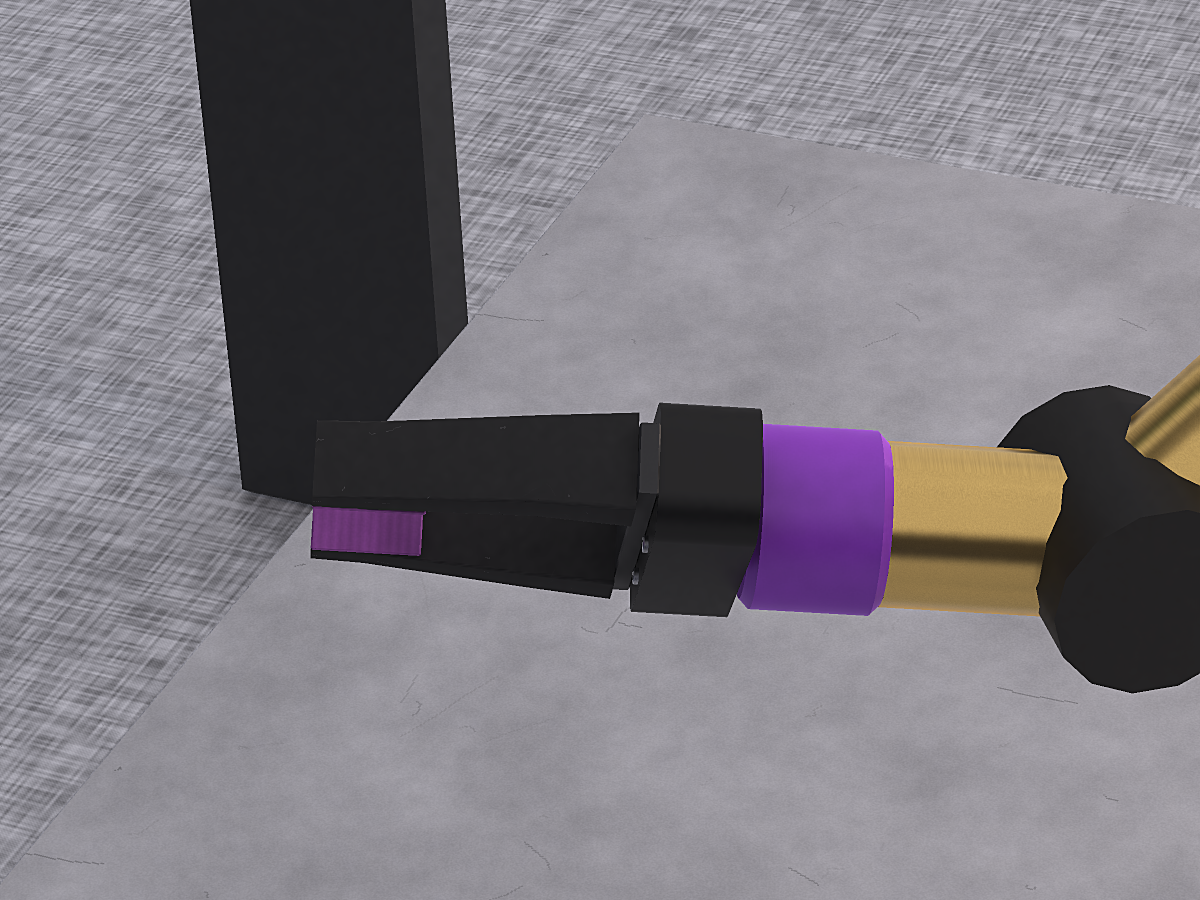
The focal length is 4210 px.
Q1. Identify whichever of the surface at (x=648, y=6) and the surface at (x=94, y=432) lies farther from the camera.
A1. The surface at (x=648, y=6).

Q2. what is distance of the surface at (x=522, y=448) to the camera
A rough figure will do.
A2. Approximately 1.2 meters.

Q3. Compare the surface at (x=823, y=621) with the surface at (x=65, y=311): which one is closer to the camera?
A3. The surface at (x=823, y=621).

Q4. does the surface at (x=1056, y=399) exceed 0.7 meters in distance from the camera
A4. Yes.

